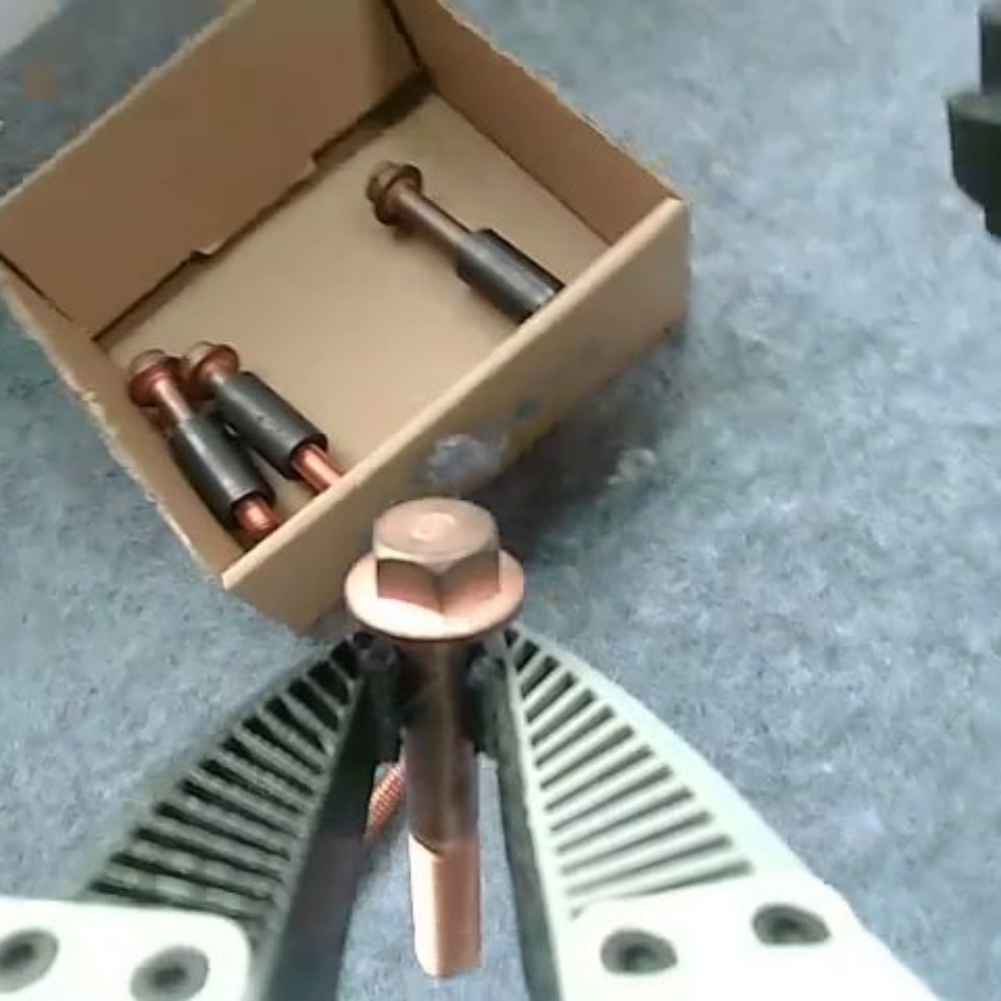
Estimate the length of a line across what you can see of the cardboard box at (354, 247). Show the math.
Actual span ≈ 15.6 cm
Edge pixels: (112, 450), (546, 88)
Span in pixels = √((546 - 112)² + (450 - 88)²) = 565 px
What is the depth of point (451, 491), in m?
0.266
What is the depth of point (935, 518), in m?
0.247
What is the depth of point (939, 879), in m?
0.219
